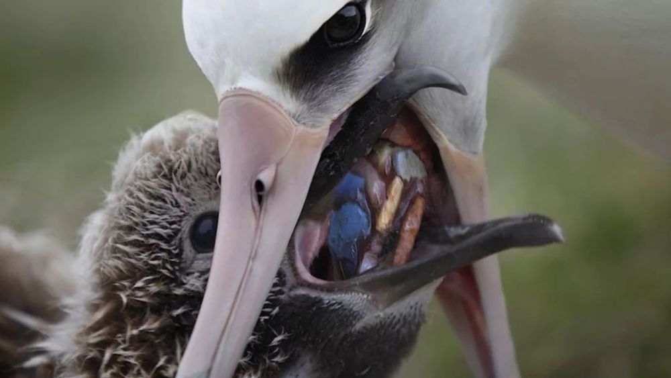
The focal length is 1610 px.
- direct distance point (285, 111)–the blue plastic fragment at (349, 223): 1.9 in
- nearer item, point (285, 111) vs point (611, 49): Point (285, 111)
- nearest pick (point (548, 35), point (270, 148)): Point (270, 148)
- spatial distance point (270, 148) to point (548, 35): 5.0 in
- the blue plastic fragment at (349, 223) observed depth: 19.9 in
